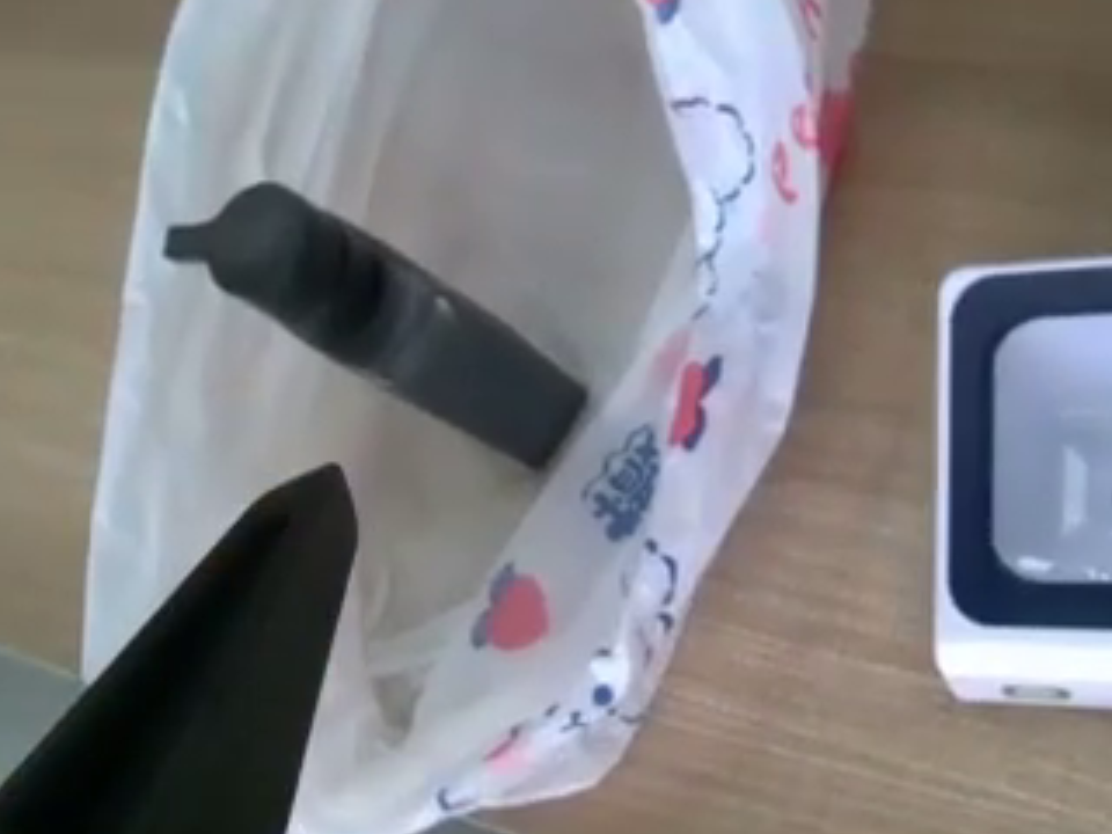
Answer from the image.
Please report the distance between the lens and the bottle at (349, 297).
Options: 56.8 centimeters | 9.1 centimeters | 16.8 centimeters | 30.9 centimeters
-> 30.9 centimeters
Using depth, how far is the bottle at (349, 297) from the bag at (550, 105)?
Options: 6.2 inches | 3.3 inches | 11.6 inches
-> 6.2 inches
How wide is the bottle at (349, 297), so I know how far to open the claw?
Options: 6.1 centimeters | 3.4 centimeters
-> 3.4 centimeters
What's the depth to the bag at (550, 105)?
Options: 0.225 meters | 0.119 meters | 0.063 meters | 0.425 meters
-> 0.425 meters
